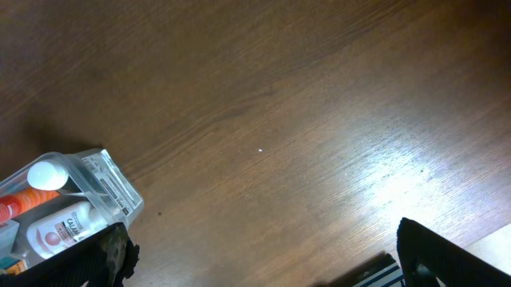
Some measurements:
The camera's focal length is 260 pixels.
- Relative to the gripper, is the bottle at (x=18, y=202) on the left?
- Yes.
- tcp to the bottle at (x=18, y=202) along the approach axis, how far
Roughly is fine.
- About 17 cm.
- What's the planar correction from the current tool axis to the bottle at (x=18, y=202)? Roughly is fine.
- Left 28 cm; down 12 cm.
